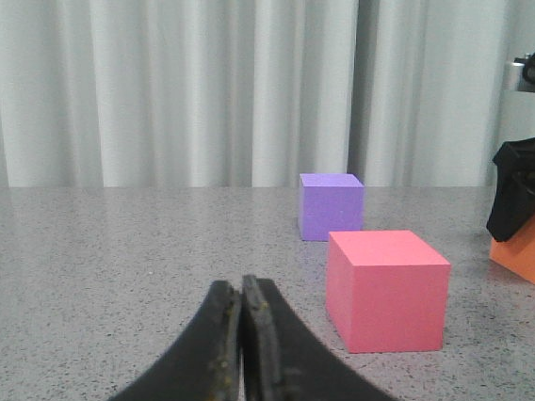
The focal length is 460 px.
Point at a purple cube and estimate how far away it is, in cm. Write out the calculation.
Pixel: (330, 197)
Edges: (299, 207), (363, 207)
Apparent span = 363 - 299 = 64 px
Real span ≈ 6.5 cm
Distance from the camera = focal length × real span / apparent span = 460 × 6.5 / 64 = 46.7 cm
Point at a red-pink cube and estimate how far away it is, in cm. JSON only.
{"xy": [386, 277], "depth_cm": 28.4}
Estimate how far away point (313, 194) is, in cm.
47.6
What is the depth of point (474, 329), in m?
0.326
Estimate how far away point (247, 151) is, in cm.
74.2
